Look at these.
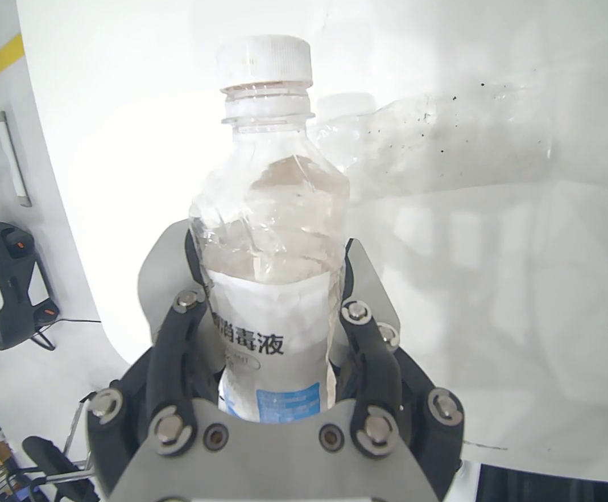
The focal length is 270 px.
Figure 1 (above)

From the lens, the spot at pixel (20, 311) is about 46.9 in away.
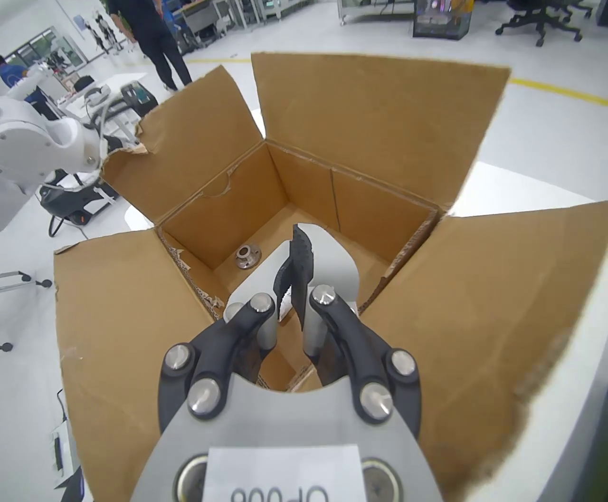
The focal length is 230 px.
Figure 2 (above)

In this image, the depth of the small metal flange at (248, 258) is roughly 17.1 in.
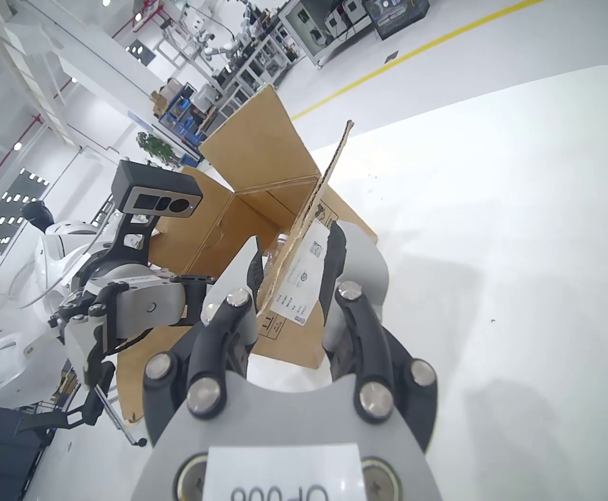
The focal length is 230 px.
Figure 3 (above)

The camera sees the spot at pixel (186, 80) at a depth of 211.1 in.
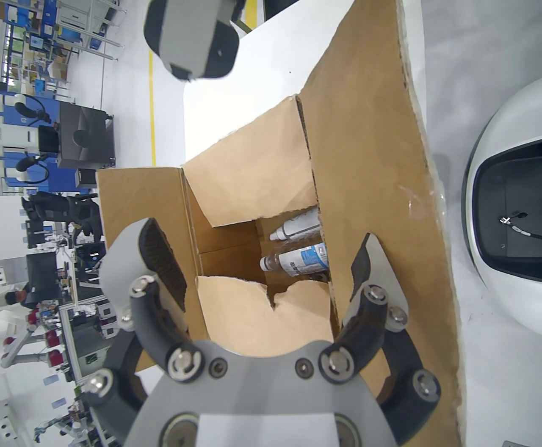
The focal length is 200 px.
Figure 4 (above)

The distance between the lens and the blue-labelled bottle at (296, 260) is 13.3 in.
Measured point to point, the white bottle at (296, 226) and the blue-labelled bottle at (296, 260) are 2.4 in apart.
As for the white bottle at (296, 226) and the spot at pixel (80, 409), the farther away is the spot at pixel (80, 409).
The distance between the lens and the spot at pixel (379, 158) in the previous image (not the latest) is 18.8 in.
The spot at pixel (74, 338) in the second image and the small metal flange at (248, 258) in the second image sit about 10.7 in from each other.
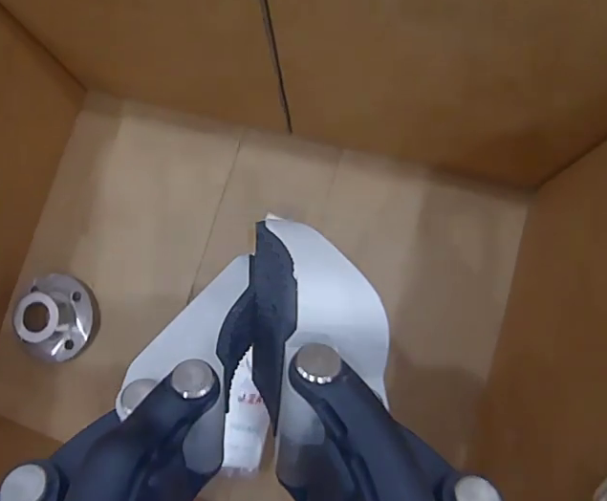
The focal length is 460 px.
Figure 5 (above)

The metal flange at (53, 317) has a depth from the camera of 10.1 in.
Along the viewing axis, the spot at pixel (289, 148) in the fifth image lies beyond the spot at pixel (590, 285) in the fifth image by 4.3 in.
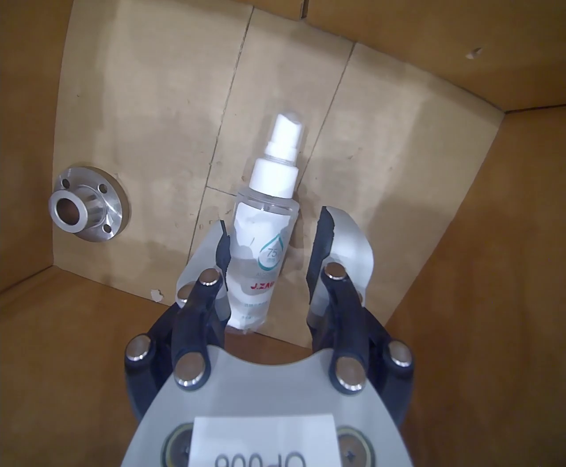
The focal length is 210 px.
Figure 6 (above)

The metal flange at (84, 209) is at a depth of 5.3 in.
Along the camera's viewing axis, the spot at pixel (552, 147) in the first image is 4.9 in out.
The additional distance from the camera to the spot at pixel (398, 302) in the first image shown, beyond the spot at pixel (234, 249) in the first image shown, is 3.6 in.
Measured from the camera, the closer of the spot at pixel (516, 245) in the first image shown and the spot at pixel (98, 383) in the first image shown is the spot at pixel (516, 245) in the first image shown.
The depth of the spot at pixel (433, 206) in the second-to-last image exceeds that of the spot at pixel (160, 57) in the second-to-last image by 1.9 in.
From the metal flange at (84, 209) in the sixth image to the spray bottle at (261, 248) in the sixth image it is 4.8 in.
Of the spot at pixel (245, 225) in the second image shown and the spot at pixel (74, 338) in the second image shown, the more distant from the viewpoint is the spot at pixel (245, 225) in the second image shown.
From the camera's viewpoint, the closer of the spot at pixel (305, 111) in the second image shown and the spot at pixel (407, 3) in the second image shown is the spot at pixel (305, 111) in the second image shown.
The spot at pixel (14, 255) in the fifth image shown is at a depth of 10.9 in.
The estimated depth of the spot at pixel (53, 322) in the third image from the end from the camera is 106.5 in.
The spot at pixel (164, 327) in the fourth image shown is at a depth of 2.7 in.
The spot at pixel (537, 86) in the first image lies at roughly 4.7 in from the camera.
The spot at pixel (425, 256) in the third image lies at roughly 12.2 in from the camera.
